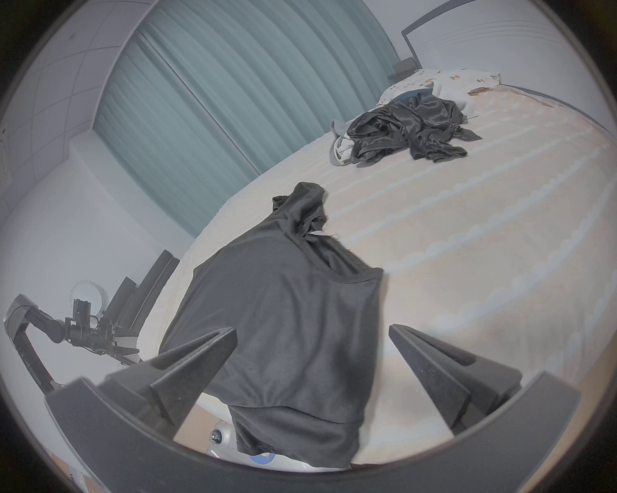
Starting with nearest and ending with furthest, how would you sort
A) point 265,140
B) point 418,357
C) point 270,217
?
point 418,357
point 270,217
point 265,140

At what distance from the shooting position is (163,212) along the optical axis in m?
2.000

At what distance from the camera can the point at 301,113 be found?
1.225 m

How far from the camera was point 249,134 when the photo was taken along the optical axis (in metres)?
1.365

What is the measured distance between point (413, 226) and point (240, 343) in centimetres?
28.9

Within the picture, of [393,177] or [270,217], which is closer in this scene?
[393,177]

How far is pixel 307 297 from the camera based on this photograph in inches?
8.12

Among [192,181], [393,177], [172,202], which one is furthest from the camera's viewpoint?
[172,202]

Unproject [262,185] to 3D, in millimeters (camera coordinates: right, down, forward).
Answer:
(-266, -360, 921)

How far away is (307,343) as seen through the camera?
0.164m

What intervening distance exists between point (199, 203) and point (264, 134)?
1.285 m

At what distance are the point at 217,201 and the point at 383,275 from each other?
2.230m

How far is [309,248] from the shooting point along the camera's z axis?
25.4 cm

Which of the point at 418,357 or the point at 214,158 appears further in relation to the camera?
the point at 214,158

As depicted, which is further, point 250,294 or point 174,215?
point 174,215

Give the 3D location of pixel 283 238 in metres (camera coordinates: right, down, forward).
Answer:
(-0.051, -0.017, 0.341)

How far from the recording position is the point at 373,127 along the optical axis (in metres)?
0.344

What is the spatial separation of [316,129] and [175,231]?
2.408 meters

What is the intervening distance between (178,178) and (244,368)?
2.390 m

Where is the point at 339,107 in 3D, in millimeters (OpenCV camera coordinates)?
(270, -1212, 1162)

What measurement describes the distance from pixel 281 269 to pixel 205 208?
2263 mm

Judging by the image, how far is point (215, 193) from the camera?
1840mm

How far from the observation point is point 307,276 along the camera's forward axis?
23.0 cm
